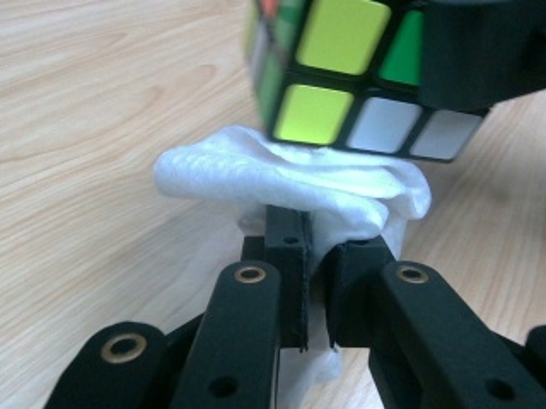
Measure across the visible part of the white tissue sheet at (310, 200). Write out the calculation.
Physical span: about 6.7 cm
Edge pixels: (154, 168), (406, 220)
Apparent span = sqrt((406 - 154)^2 + (220 - 168)^2) = 257 px
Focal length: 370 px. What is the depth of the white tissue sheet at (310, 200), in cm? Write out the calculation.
Distance = focal length * physical span / apparent span = 370 * 6.7 / 257 = 9.6 cm
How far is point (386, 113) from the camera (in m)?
0.086
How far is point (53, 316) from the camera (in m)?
0.122
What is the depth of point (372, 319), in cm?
7.9
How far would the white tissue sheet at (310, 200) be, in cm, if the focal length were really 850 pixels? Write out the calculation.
Distance = focal length * physical span / apparent span = 850 * 6.7 / 257 = 22.2 cm
